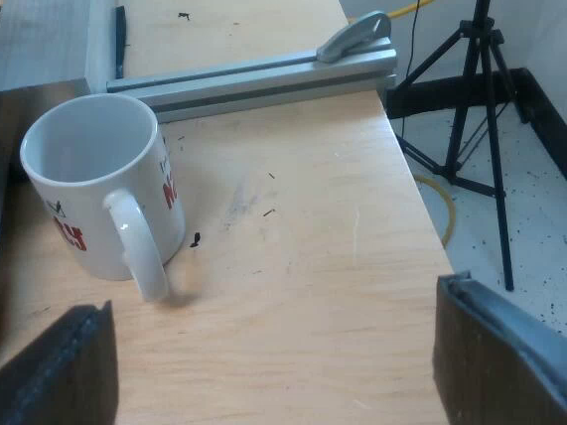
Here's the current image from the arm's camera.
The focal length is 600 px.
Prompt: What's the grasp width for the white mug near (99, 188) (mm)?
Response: I'd put it at 77 mm.

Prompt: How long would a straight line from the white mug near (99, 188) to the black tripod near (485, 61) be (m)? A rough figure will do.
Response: Estimated: 0.98 m.

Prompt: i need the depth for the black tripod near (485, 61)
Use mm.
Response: Maybe 1135 mm.

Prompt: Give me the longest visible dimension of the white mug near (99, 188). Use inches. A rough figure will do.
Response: Looks like 5 in.

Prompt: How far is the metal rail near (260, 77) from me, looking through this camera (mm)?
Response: The camera is 490 mm from the metal rail near (260, 77).

